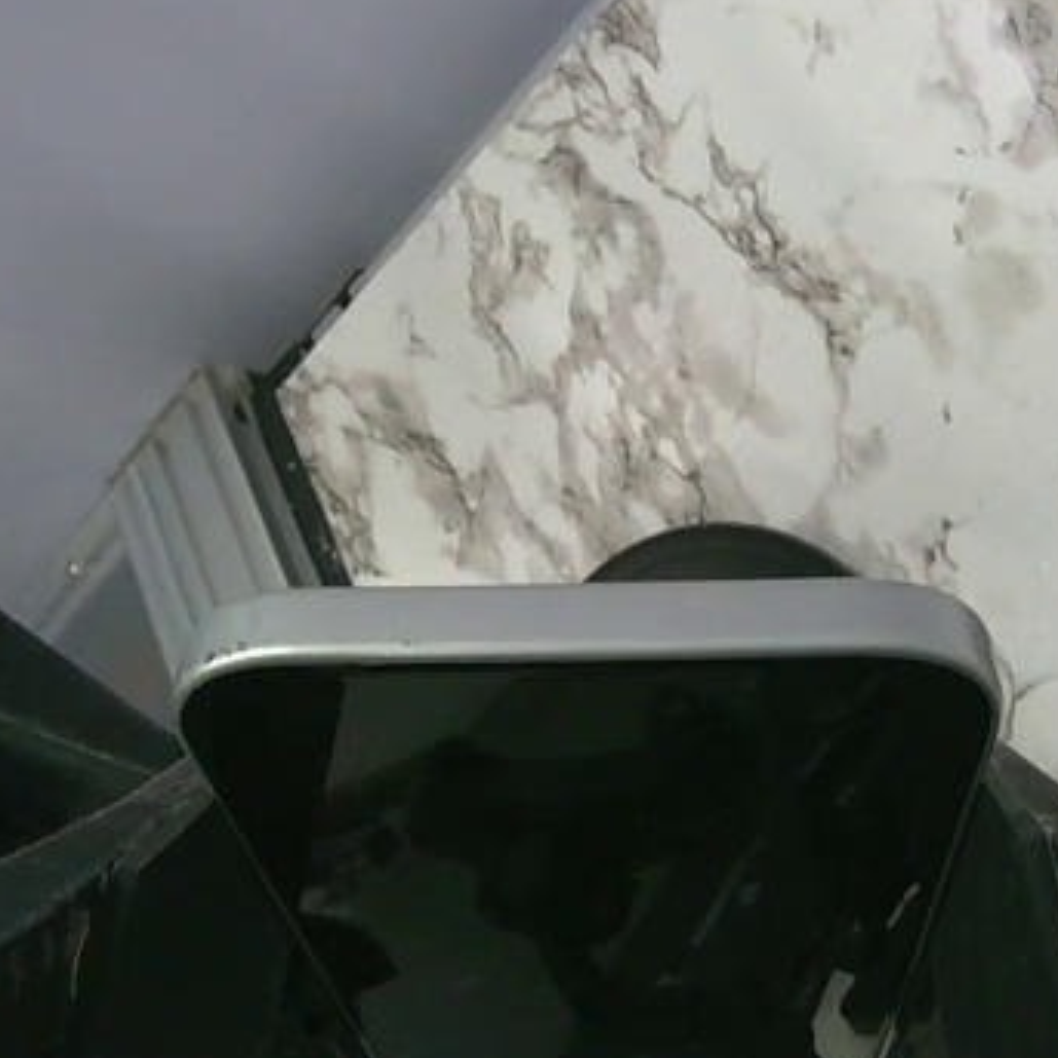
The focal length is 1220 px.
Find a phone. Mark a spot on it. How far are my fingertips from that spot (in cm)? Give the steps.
Where the fingertips would meet: pixel (615, 728), depth ≈ 14.9 cm
Phone: pixel (606, 846), depth ≈ 11.6 cm
Ahead = object depth − fingertip depth = 11.6 − 14.9 = -3.3 cm
Right of the fingertips ≈ 0.0 cm
Down from the fingertips ≈ 0.7 cm
Straight-line distance = √(ahead² + right² + down²) = √((-3.3)² + 0.0² + 0.7²) = 3.4 cm
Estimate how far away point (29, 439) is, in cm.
57.0
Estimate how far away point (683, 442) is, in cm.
41.3
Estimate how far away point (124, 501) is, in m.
0.61
